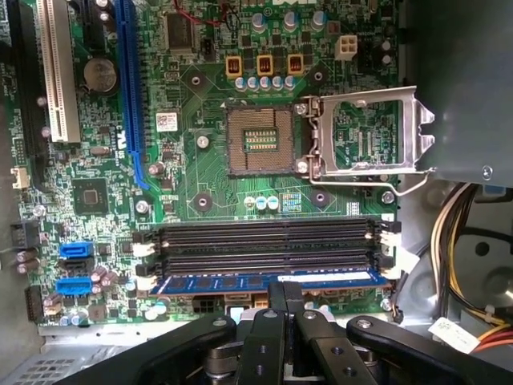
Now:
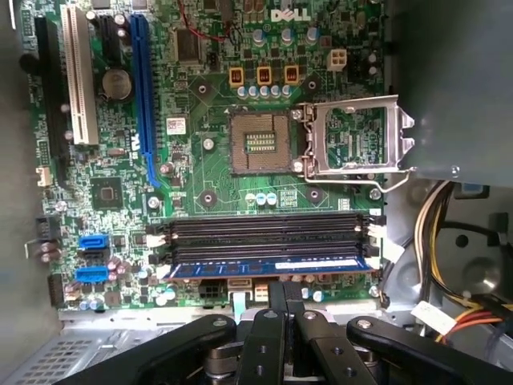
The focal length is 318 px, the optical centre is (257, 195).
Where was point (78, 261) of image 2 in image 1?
[59, 272]
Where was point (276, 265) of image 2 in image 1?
[279, 278]
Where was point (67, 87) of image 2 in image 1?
[44, 77]
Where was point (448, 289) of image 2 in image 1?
[468, 303]
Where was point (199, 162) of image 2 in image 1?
[192, 162]
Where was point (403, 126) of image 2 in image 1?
[422, 121]
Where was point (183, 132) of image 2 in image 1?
[175, 129]
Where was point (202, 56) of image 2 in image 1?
[195, 44]
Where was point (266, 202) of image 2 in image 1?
[267, 206]
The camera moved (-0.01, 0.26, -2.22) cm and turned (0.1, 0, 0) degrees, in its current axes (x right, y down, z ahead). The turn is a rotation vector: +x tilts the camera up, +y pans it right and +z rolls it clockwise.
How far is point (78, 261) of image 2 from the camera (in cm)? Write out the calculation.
Same point in image 1: (59, 272)
Lens distortion: small
Without the rotation = (59, 272) rotated by (-0.1, 0, 0) degrees = (59, 273)
Shift in x = 59 - 78 = -19 px
Pixels from centre = 59 - 257 = -198 px
Depth = (focal length * move right - pixels from centre * move ahead) / shift = (318 * (-0.01) - (-198) * (-2.22)) / (-19) = (-3.18 - 439.56) / (-19) = -442.74 / (-19) = 23.3 cm
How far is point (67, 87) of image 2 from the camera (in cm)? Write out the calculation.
Same point in image 1: (44, 77)
Lens distortion: small
Without the rotation = (44, 77) rotated by (-0.1, 0, 0) degrees = (44, 78)
Shift in x = 44 - 67 = -23 px
Pixels from centre = 44 - 257 = -213 px
Depth = (focal length * move right - pixels from centre * move ahead) / shift = (318 * (-0.01) - (-213) * (-2.22)) / (-23) = (-3.18 - 472.86) / (-23) = -476.04 / (-23) = 20.7 cm
